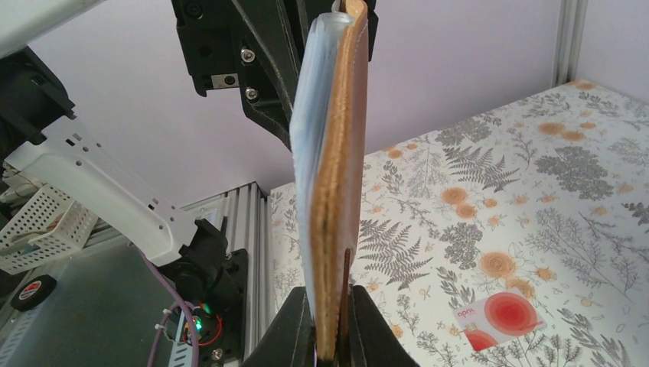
Question: How far sideways must you move the gripper to be aligned with the holder at (344, 153)?
Answer: 0.002 m to the right

Question: How far is the holder at (344, 153) from me, looking through this camera?
Answer: around 0.065 m

